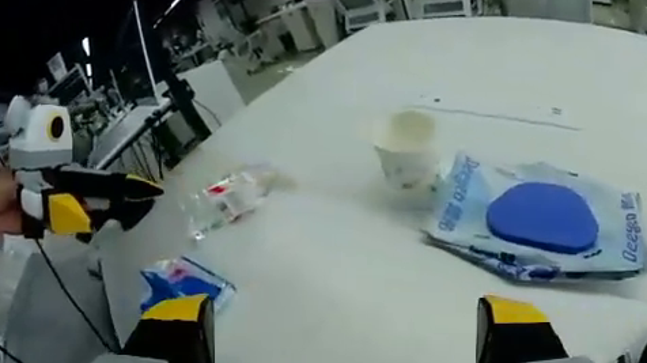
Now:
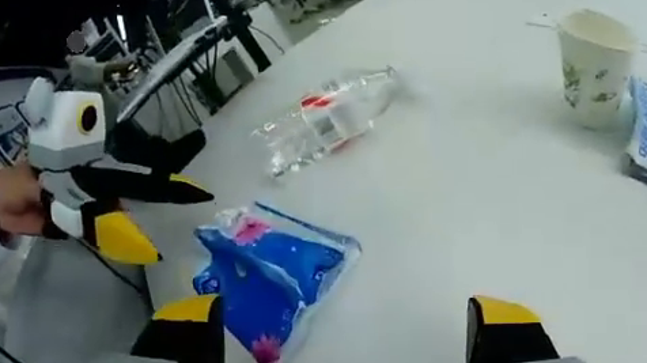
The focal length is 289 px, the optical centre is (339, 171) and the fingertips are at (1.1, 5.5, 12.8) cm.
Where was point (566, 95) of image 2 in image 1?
[388, 183]
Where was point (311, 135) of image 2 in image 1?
[216, 210]
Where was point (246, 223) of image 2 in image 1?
[175, 269]
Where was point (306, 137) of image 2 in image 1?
[211, 213]
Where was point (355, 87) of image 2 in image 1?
[241, 180]
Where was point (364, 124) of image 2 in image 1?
[252, 203]
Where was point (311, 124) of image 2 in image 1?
[215, 203]
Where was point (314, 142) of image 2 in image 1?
[219, 214]
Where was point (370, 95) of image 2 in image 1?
[252, 184]
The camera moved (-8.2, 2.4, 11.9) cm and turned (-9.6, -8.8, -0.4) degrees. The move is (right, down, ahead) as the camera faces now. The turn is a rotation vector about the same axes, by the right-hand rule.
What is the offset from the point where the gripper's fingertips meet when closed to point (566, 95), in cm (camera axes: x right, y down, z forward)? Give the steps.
Match in image 1: (388, 183)
Lens distortion: too large to triangulate
Estimated depth ≈ 17.8 cm
Right of the camera ≈ 18.8 cm
Down from the camera ≈ -6.2 cm
Offset = (right, down, depth) − fingertips = (18.8, -6.2, 17.8) − (1.1, 5.5, 12.8) = (17.7, -11.7, 5.0) cm
If I closed now, would that point be between the fingertips? no
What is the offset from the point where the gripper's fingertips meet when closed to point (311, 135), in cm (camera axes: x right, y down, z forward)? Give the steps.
Match in image 1: (216, 210)
Lens distortion: too large to triangulate
Estimated depth ≈ 25.3 cm
Right of the camera = (x − centre x) × depth / focal length = (311 − 339) × 25.3 / 289 = -2.5 cm
Down from the camera = (y − centre y) × depth / focal length = (135 − 171) × 25.3 / 289 = -3.2 cm
Offset = (right, down, depth) − fingertips = (-2.5, -3.2, 25.3) − (1.1, 5.5, 12.8) = (-3.6, -8.7, 12.5) cm
If I closed now, would that point be between the fingertips? no
